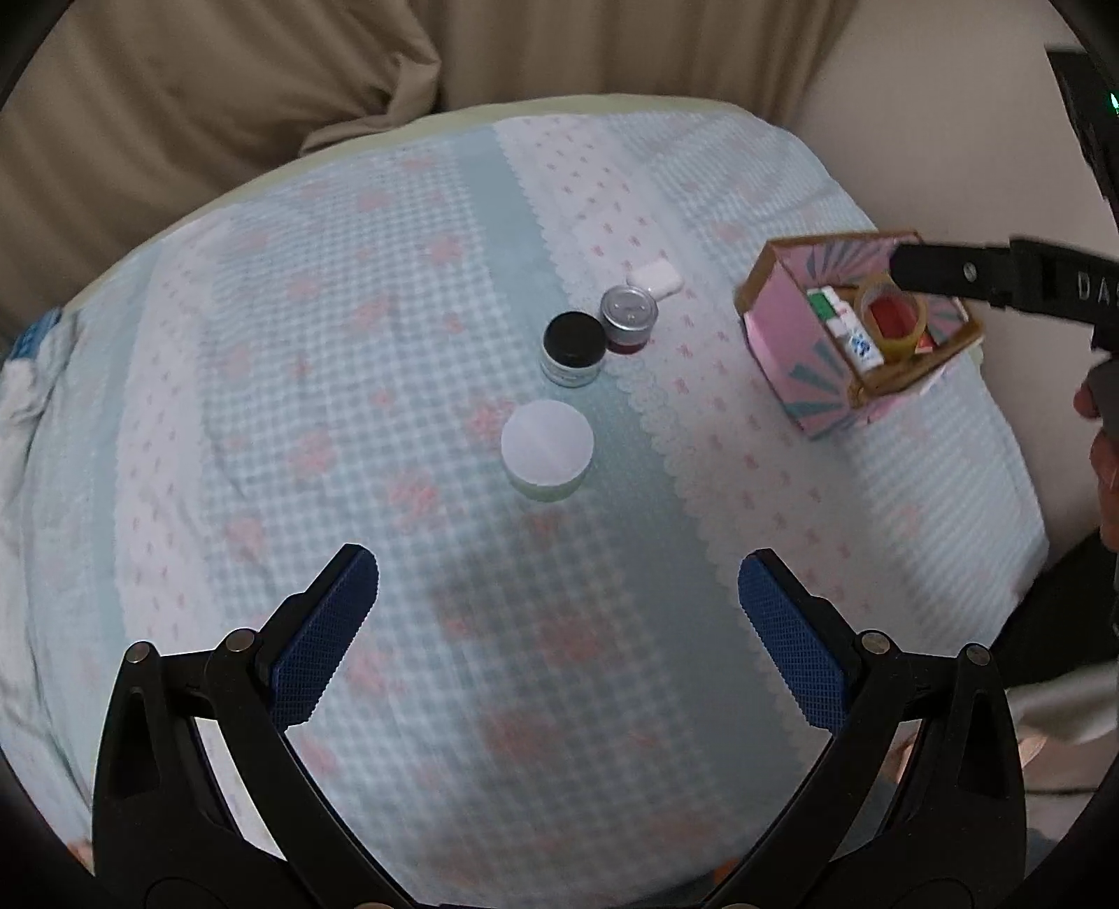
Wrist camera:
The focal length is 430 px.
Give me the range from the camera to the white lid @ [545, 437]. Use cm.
Approximately 32.1 centimeters.
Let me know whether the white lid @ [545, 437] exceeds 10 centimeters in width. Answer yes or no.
No.
